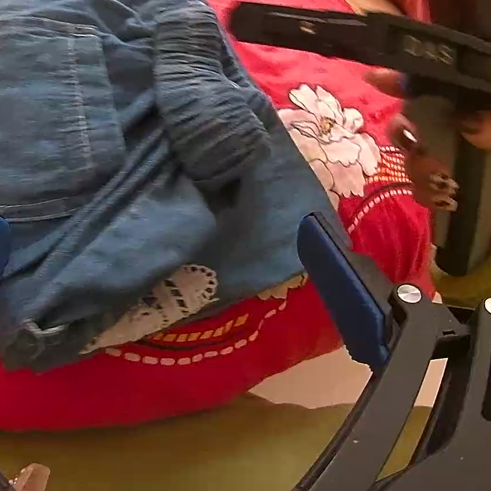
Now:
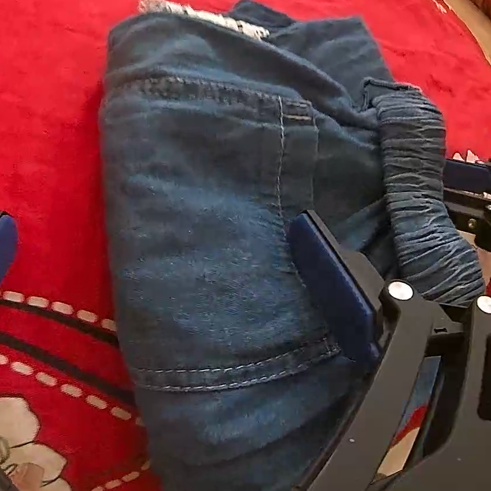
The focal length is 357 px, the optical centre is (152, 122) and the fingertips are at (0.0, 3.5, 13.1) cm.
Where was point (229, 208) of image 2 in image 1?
[22, 95]
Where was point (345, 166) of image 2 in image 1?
[124, 63]
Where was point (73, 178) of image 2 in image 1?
out of view
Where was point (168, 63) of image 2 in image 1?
out of view
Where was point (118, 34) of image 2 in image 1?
out of view
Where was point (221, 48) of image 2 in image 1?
[40, 0]
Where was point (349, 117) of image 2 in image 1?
[133, 31]
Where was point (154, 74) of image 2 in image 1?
out of view
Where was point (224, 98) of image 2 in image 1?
[26, 25]
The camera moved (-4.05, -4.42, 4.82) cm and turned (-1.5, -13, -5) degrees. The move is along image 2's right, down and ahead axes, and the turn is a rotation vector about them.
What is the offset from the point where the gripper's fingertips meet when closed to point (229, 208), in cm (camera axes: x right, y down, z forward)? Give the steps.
Match in image 1: (22, 95)
Lens distortion: small
Corrected for the turn = (22, 95) rotated by (1.5, 13, 5) degrees = (111, 80)
Disparity in y = 80 − 208 = -128 px
Pixels from centre = 80 − 122 = -42 px
Depth = (focal length × move down − pixels from centre × move ahead) ÷ disparity = (357 × (-4.42) − (-42) × 4.82) ÷ (-128) = (-1577.94 − (-202.44)) ÷ (-128) = -1375.5 ÷ (-128) = 10.7 cm
Right of the camera = (x − centre x) × depth ÷ focal length = (229 − 152) × 10.7 ÷ 357 = 2.3 cm
Down from the camera = (y − centre y) × depth ÷ focal length = (208 − 122) × 10.7 ÷ 357 = 2.6 cm
Offset = (right, down, depth) − fingertips = (2.3, 2.6, 10.7) − (0.0, 3.5, 13.1) = (2.3, -0.9, -2.4) cm
Between the fingers? maybe
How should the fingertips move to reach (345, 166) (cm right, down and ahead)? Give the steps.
Match in image 1: (124, 63)
Lens distortion: too large to triangulate
Estimated depth ≈ 12.4 cm
Right of the camera ≈ 7.6 cm
Down from the camera ≈ 1.7 cm
Offset = (right, down, depth) − fingertips = (7.6, 1.7, 12.4) − (0.0, 3.5, 13.1) = (7.6, -1.8, -0.7) cm
Between the fingers? no
